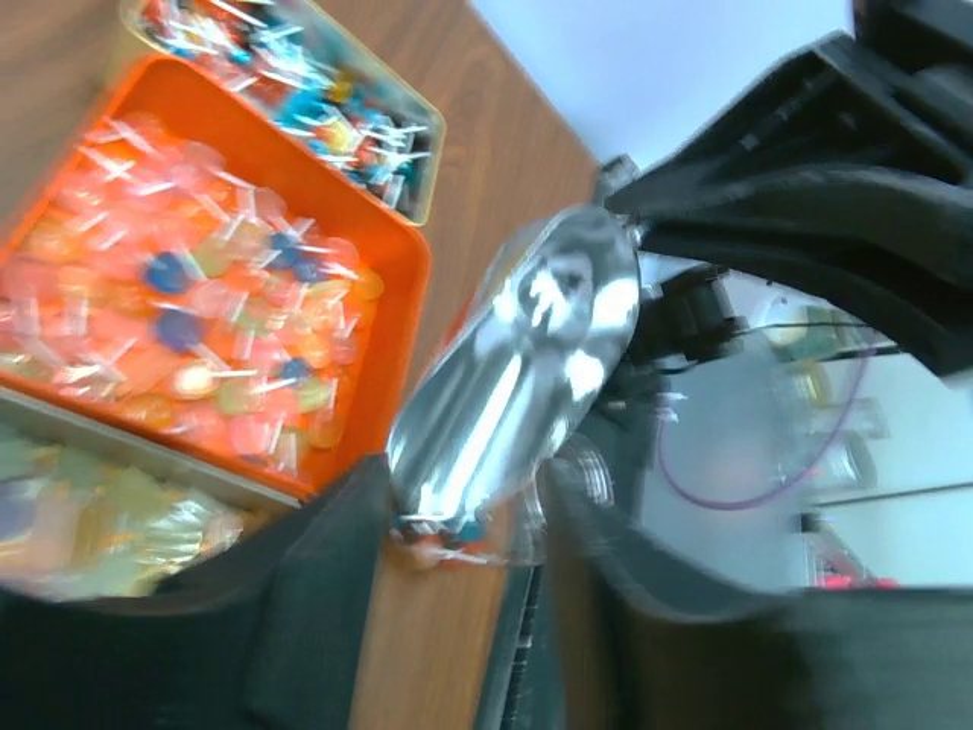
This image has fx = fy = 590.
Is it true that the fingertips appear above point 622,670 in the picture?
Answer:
yes
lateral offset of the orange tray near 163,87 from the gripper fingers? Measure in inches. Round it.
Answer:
left: 6 inches
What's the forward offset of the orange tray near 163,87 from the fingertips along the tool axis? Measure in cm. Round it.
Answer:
~23 centimeters
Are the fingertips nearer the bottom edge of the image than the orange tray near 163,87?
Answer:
yes
